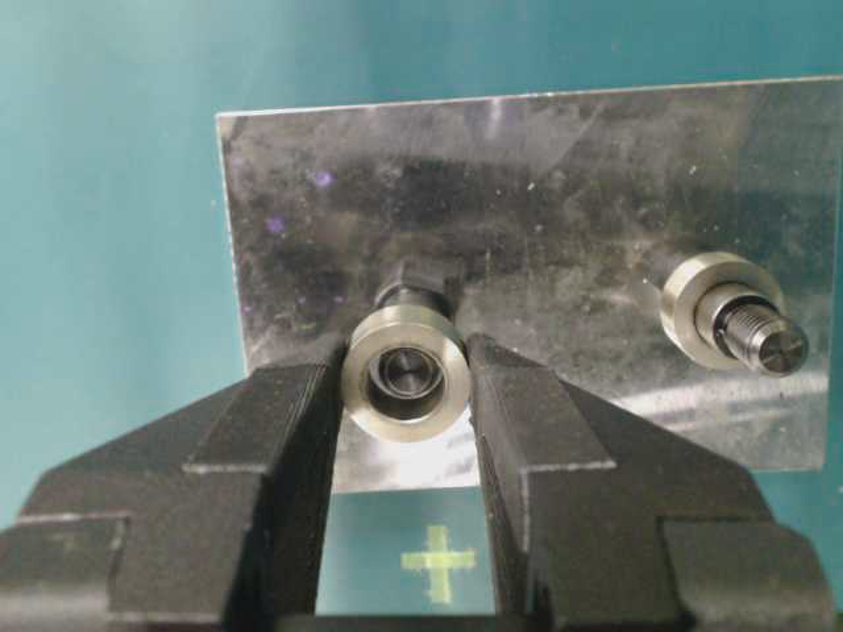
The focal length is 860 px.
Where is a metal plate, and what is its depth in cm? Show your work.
Pixel: (551, 191)
Edges: (241, 306), (832, 272)
Size in pixels = √((832 − 241)² + (306 − 272)²) = 592 px
Actual size ≈ 14.6 cm
Distance from the camera = focal length × actual size / size in pixels = 860 × 14.6 / 592 = 21.2 cm
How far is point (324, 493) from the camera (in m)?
0.135
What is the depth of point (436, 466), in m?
0.224
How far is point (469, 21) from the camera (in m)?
0.219
